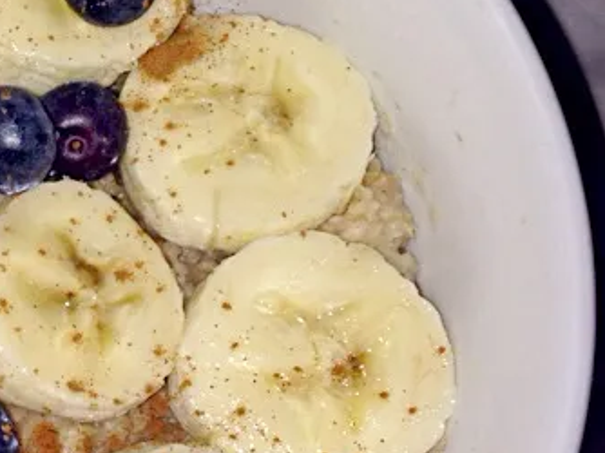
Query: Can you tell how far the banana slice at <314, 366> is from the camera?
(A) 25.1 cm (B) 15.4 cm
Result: A
